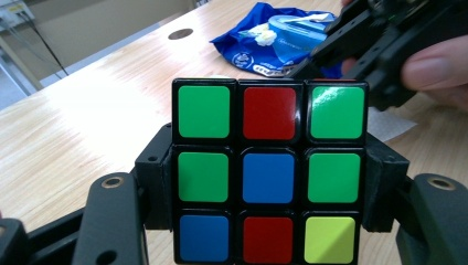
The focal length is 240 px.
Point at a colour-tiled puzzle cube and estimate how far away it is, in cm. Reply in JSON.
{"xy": [268, 135], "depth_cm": 7.7}
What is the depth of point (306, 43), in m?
0.269
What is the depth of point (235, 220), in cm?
7.8
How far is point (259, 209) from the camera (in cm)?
7.8
